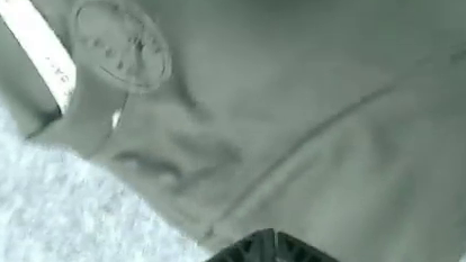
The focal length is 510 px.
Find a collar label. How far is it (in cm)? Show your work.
Pixel: (30, 33)
Opposite edges: (21, 46), (50, 27)
Apparent size = sqrt((50 - 21)^2 + (46 - 27)^2) = 35 px
Physical size ≈ 1.2 cm
Depth = focal length * physical size / apparent size = 510 * 1.2 / 35 = 17.5 cm
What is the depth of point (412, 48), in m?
0.188
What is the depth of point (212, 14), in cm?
18.7
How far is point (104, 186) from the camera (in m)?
0.213
